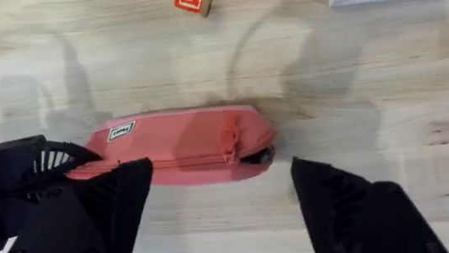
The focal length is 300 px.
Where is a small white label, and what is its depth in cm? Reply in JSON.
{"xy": [120, 130], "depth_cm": 35.0}
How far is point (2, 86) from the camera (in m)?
0.412
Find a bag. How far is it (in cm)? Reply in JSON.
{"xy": [205, 145], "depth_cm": 29.4}
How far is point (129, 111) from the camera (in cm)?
38.8
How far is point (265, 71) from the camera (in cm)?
34.8
